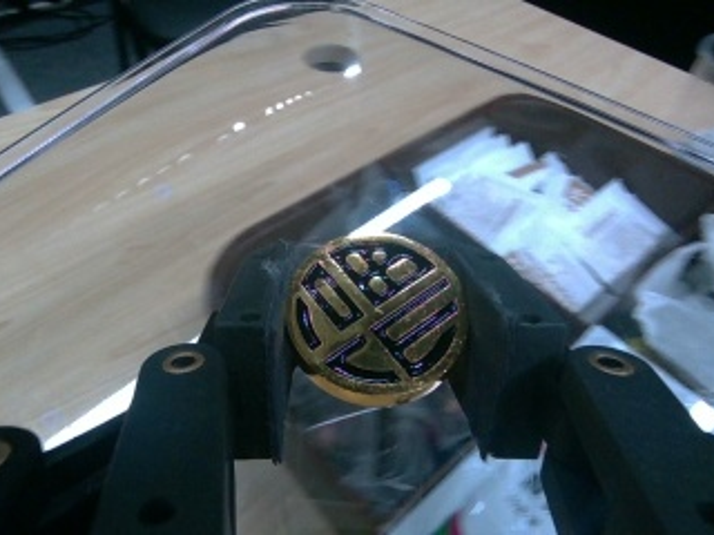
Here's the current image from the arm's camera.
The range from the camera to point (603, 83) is 17.3 inches.
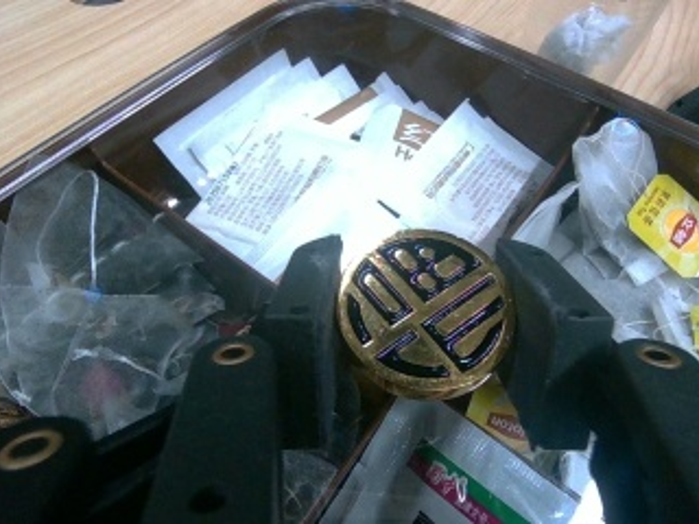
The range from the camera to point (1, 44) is 11.1 inches.
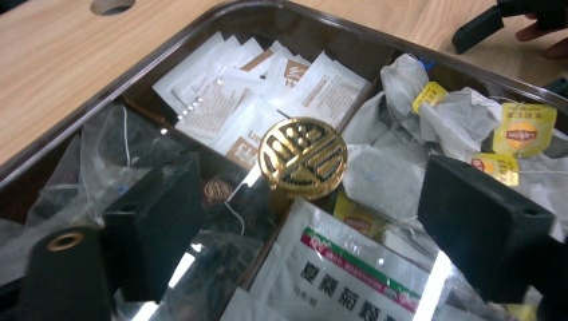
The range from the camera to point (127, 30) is 11.8 inches.
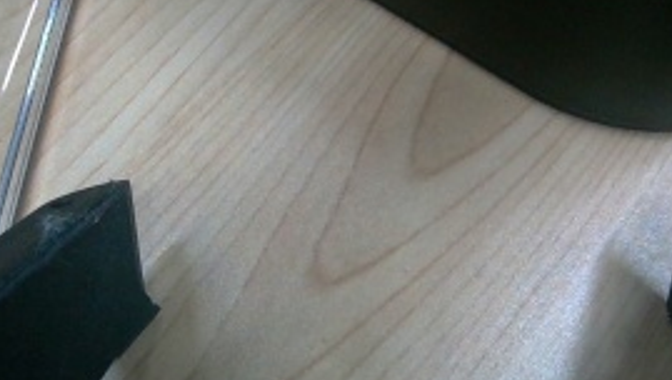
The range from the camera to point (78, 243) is 2.7 inches.
